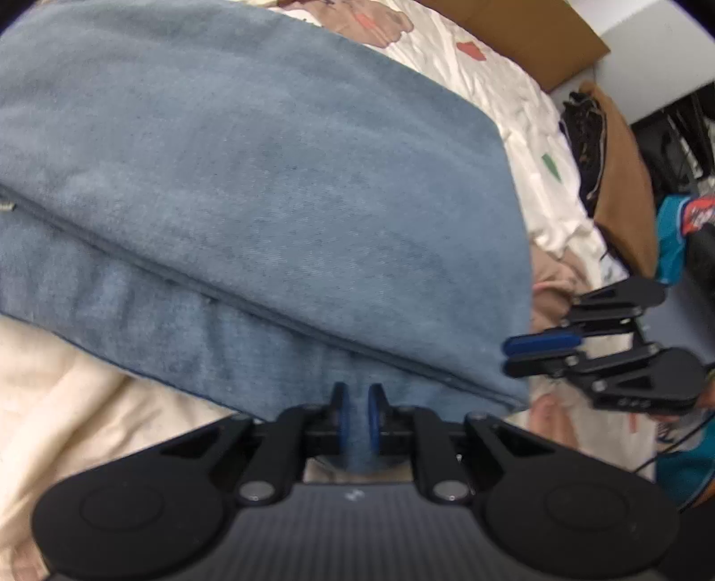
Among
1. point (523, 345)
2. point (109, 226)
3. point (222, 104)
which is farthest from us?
point (523, 345)

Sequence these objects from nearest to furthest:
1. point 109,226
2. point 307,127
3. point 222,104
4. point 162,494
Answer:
point 162,494
point 109,226
point 222,104
point 307,127

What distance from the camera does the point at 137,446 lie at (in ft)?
0.407

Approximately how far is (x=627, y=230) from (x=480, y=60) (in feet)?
1.184

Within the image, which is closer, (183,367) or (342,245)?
(183,367)

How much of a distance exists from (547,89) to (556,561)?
78.5 centimetres

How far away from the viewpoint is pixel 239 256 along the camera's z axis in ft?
0.447

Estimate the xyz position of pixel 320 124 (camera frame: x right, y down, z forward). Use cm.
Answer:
(-2.1, -12.1, 18.5)

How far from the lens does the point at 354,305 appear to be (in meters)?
0.157

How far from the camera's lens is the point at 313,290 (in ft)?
0.490

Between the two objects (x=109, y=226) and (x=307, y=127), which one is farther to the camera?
(x=307, y=127)

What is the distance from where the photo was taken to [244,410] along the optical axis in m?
0.134

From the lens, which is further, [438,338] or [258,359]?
[438,338]

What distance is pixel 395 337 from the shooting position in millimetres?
162

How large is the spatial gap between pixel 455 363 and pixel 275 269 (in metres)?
0.109

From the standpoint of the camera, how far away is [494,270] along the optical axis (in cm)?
21.7

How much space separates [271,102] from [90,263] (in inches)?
5.63

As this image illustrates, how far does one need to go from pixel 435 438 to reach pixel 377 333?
7.9 centimetres

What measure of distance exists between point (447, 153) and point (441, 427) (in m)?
0.222

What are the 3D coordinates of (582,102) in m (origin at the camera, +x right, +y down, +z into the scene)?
(0.423, -0.395, 0.407)

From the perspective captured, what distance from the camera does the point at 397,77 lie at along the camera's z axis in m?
0.232

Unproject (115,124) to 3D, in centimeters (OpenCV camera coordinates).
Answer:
(-12.6, -10.0, 11.8)

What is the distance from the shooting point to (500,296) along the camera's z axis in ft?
0.706
